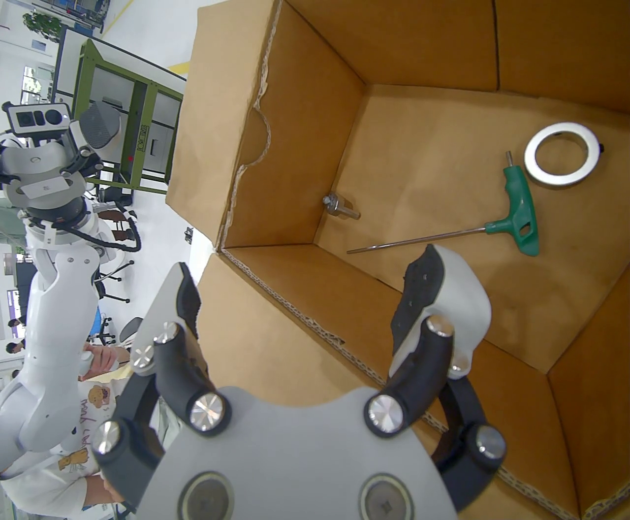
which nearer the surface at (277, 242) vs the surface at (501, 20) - The surface at (501, 20)
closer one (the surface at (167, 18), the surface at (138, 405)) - The surface at (138, 405)
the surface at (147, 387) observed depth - 73 millimetres
